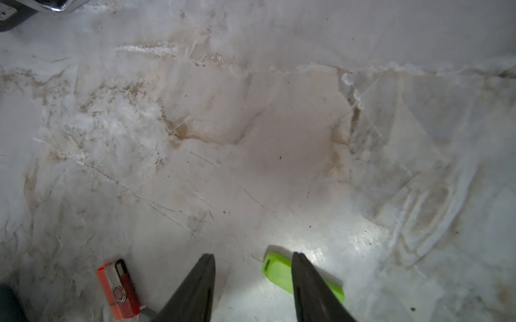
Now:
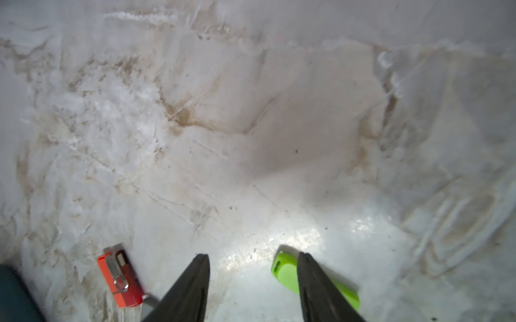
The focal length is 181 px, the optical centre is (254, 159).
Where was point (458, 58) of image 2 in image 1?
[404, 76]
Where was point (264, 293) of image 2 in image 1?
[257, 295]
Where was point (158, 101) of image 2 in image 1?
[160, 118]
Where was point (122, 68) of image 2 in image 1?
[129, 91]
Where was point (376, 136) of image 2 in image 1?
[346, 141]
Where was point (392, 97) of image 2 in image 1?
[356, 108]
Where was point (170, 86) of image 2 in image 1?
[171, 105]
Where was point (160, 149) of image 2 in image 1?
[161, 160]
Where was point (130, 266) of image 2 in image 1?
[128, 275]
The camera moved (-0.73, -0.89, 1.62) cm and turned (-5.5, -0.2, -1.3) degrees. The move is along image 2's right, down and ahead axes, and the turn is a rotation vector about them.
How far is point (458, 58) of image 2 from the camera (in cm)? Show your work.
In image 1: (404, 76)
Lens distortion: small, but non-square pixels can throw off triangulation
Estimated depth: about 8.8 cm
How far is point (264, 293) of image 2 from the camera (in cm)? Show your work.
In image 1: (257, 295)
Lens distortion: small, but non-square pixels can throw off triangulation
Estimated depth: about 14.5 cm
